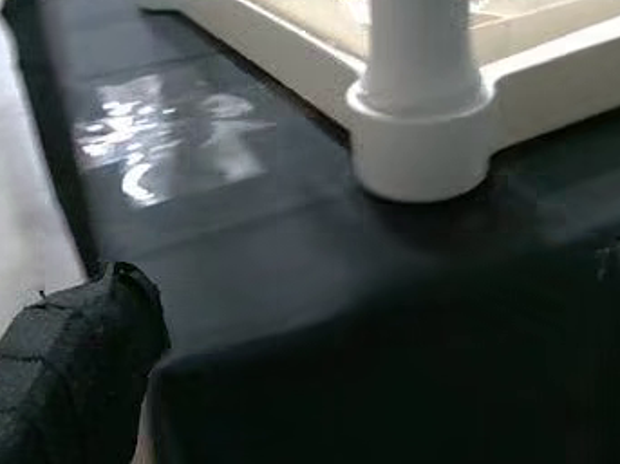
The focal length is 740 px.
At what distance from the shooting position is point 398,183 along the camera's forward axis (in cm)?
24.5

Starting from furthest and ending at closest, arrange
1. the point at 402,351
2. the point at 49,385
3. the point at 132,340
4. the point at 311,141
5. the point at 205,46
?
the point at 205,46 → the point at 311,141 → the point at 402,351 → the point at 132,340 → the point at 49,385

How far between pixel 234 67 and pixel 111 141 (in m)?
0.093

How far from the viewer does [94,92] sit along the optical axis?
377 mm

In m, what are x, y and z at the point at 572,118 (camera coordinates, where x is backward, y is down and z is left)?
(-0.281, -0.045, -0.102)

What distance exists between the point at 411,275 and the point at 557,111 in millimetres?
105

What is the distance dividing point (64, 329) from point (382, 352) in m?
0.135

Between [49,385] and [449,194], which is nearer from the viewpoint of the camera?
[49,385]

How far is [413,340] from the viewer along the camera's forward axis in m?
0.208

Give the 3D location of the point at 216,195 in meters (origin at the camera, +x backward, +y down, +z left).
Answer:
(-0.270, -0.013, 0.034)

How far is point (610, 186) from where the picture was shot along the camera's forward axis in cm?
24.7

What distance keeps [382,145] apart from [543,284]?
2.67 inches

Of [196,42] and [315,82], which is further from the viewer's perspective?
[196,42]

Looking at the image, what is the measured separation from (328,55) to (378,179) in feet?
0.235

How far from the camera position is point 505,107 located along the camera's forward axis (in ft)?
0.861

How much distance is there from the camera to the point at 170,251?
24.1cm

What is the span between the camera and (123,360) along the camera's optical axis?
0.092 metres

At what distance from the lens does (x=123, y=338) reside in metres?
0.092

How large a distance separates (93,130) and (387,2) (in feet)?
0.559

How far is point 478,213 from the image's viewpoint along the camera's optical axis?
24.2 centimetres

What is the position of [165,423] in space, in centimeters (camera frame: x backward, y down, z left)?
(-19.6, 5.0, 3.8)

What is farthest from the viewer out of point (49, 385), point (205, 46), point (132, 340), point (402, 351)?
point (205, 46)
